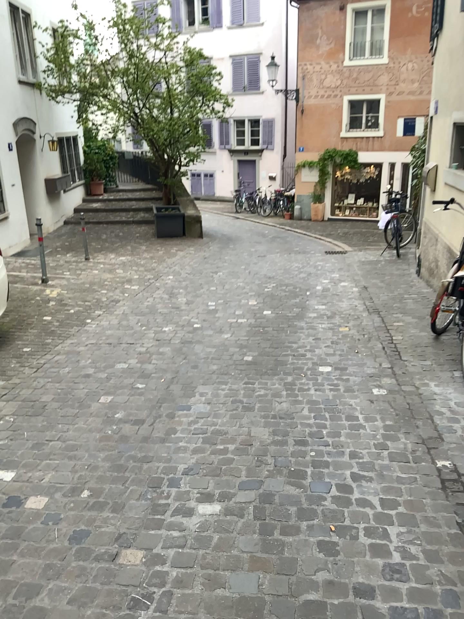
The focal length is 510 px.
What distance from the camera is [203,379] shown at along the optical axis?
3.70 metres

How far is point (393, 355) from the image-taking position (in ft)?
13.3

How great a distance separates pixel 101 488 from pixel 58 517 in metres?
0.25

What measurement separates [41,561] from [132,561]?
0.36 meters

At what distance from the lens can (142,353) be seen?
14.1 feet

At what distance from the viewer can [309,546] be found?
2.04m

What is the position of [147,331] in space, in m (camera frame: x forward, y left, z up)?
(4.89, 0.80, -0.27)

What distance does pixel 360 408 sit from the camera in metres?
3.18

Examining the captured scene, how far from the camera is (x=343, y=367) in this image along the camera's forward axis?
3.85 m

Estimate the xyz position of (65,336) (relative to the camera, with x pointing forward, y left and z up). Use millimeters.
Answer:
(4758, 1537, -310)

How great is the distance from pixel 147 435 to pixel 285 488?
92cm

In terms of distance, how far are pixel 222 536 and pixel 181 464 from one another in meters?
0.60

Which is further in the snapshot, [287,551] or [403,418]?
[403,418]

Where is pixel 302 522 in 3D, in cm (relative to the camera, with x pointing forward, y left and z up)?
(218, -30, -93)

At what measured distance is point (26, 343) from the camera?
457 cm

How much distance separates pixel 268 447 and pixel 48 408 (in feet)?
4.93

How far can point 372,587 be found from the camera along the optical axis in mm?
1837

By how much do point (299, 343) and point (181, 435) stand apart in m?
1.80

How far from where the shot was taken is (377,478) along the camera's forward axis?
246cm
